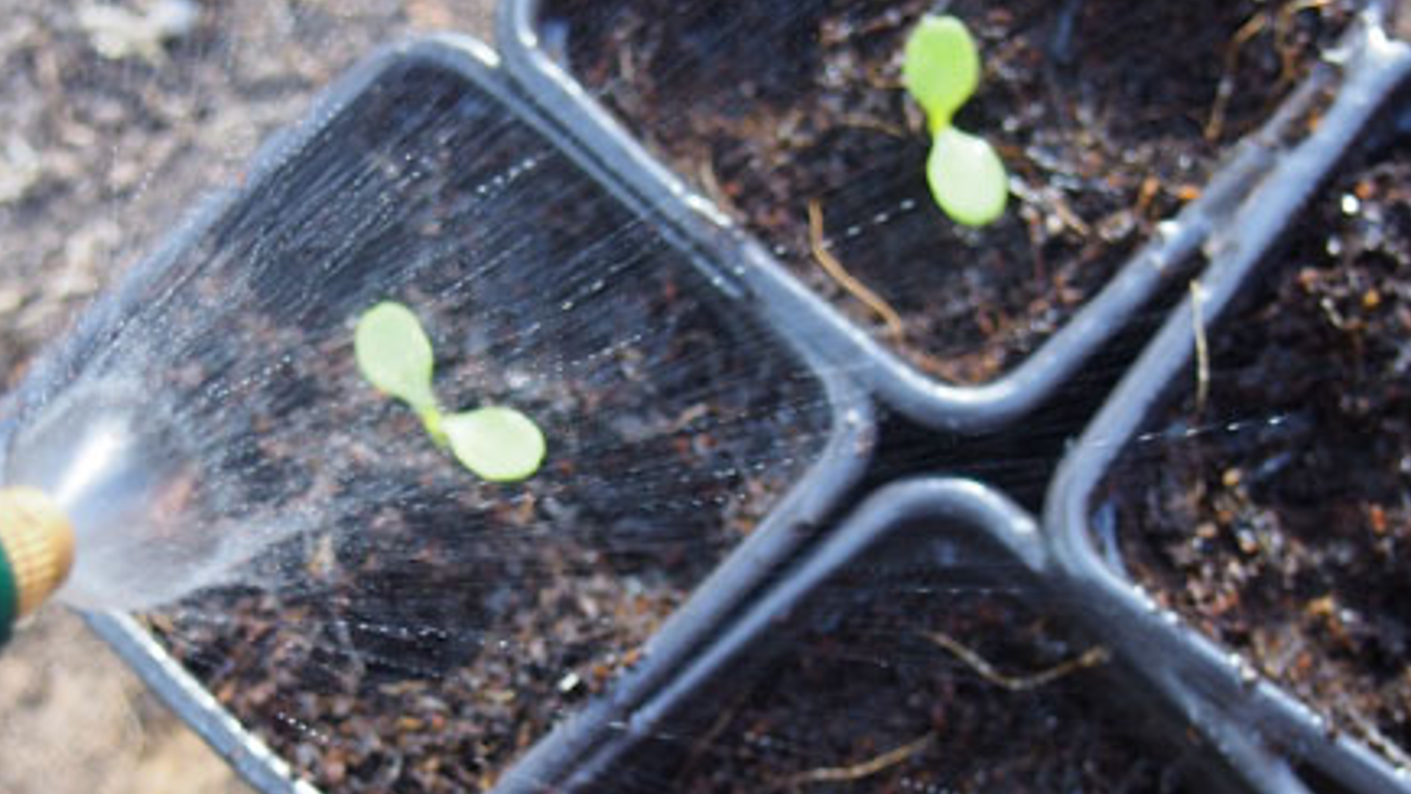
How far is the surface at (645, 17) from where the picture was taken? Round it. Reply in plain English.
35 cm.
Find the distance between the black plastic pot seen at (362, 261) and the camera. Round it. Reply in plain English.
The depth is 35 cm.
what depth is the surface at (434, 92) at
Round it. Reply in plain English.
Somewhere near 35 cm.
Quick one: depth of the surface at (1350, 340)? Round it. Reply in plain English.
Somewhere near 33 cm.
camera to the surface at (1185, 502) distance pls
Round it. Reply in plain English.
The depth is 33 cm.
